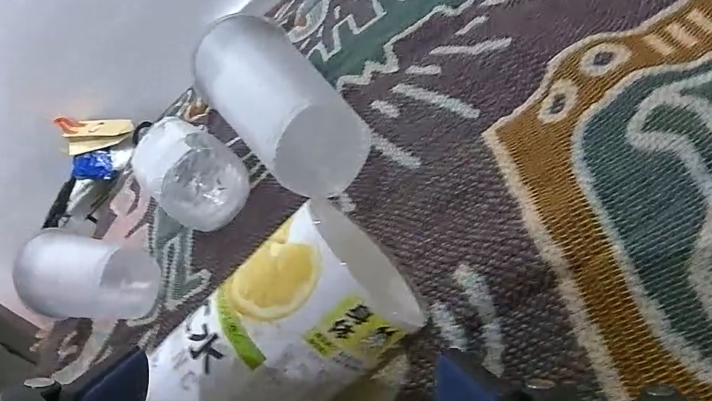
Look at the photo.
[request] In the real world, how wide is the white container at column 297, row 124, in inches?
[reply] It's about 2.3 in across.
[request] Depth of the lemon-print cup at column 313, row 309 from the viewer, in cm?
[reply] Looks like 17.3 cm.
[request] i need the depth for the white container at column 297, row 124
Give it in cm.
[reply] Roughly 27.6 cm.
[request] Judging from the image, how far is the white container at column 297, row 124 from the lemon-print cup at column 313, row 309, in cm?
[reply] It comes to 12.8 cm.
